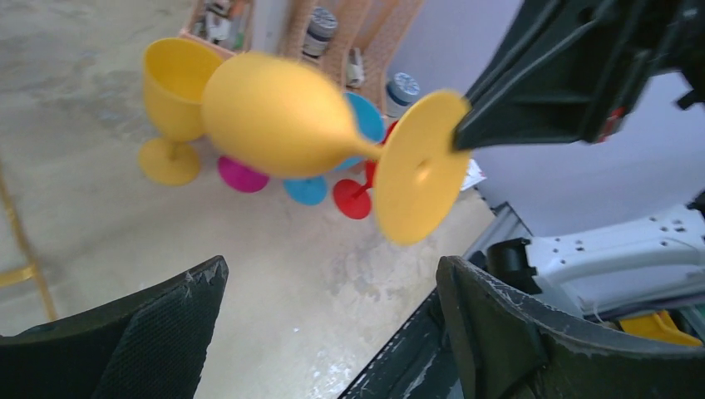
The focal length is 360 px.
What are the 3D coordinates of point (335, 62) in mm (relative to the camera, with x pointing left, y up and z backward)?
(44, 274, -697)

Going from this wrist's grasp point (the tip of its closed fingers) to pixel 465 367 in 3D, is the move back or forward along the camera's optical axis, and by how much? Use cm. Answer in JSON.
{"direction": "back", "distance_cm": 2.2}

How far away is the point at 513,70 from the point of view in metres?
0.168

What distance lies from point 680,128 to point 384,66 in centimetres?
49.7

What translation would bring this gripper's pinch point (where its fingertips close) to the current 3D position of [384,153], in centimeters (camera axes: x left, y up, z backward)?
(-1.8, 4.4, 0.9)

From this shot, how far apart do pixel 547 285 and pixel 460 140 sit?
40.8cm

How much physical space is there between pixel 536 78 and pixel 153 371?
0.636 feet

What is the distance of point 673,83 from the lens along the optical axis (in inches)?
21.77

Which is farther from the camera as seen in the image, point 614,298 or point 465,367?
point 614,298

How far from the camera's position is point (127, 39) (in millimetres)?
522

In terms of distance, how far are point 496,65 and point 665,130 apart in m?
0.604

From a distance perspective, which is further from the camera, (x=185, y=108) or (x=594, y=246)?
(x=594, y=246)

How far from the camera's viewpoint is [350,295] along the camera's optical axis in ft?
1.693

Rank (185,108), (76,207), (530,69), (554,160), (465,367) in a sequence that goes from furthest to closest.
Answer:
(554,160), (76,207), (185,108), (530,69), (465,367)

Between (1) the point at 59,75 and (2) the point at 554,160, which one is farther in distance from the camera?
(2) the point at 554,160

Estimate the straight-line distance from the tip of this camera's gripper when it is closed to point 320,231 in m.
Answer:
0.395

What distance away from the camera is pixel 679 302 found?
0.661m

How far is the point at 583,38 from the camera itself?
0.175m

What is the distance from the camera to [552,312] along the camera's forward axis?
9.0 cm

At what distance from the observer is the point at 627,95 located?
0.592 ft

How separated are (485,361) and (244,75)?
0.203 metres

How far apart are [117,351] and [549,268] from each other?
1.686ft

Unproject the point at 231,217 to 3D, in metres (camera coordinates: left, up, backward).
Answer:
(0.169, -0.019, -0.477)

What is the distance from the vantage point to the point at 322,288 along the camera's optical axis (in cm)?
49.8

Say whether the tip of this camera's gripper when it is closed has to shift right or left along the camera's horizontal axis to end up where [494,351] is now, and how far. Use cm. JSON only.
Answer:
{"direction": "right", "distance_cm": 4.7}

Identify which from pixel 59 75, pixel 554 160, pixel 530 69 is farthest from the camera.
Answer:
pixel 554 160

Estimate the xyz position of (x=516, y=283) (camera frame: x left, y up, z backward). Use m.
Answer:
(-0.226, -0.115, -0.505)
